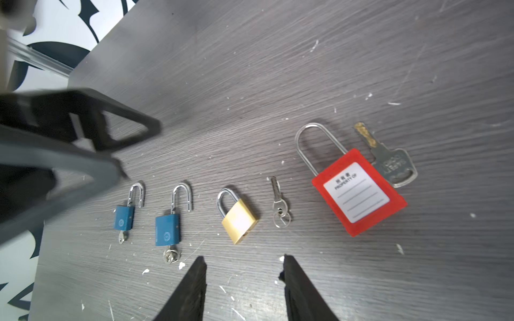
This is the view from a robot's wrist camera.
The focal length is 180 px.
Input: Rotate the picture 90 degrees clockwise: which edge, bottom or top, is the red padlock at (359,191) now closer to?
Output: Bottom
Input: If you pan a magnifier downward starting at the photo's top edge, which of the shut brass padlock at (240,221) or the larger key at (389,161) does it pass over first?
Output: The larger key
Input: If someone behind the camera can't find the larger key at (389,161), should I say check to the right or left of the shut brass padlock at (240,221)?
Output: Right
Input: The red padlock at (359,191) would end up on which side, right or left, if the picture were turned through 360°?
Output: Right
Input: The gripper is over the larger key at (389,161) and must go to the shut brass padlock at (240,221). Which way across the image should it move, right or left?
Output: Left
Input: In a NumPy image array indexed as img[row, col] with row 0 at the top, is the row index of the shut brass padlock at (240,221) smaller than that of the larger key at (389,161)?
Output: No
